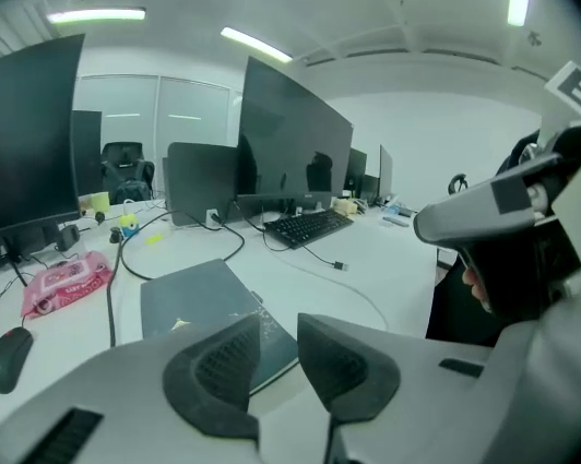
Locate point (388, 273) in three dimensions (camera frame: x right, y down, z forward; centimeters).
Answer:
(23.5, 9.8, 36.4)

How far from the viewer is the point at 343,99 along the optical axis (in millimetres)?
2893

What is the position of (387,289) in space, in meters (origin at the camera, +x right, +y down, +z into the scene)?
(0.197, 0.116, 0.303)

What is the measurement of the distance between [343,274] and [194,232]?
423 mm

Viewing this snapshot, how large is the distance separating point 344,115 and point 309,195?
11.168 ft

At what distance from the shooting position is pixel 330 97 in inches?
120.44

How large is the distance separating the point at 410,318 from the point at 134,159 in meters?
1.756

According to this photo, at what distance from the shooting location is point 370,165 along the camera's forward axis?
2843 mm

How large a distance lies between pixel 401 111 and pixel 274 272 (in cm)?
354.3

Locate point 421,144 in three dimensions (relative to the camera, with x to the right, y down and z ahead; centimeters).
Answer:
(218.1, -144.0, 220.4)

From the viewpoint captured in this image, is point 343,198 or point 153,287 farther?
point 343,198

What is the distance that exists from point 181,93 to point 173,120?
1.690ft

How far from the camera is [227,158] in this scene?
1.570ft

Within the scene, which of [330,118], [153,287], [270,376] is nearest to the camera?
[270,376]

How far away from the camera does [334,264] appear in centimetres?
36.6

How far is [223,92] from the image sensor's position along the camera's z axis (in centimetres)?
240.4

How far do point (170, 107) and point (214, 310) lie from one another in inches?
129.49

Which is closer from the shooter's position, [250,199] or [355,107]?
[250,199]

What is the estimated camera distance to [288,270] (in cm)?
33.9

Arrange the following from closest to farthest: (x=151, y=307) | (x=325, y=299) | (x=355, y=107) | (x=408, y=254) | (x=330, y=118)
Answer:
(x=151, y=307) < (x=325, y=299) < (x=408, y=254) < (x=330, y=118) < (x=355, y=107)

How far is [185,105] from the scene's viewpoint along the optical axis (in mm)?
2055

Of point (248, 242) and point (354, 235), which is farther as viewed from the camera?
point (354, 235)

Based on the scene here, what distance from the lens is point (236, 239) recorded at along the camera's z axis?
0.444 m
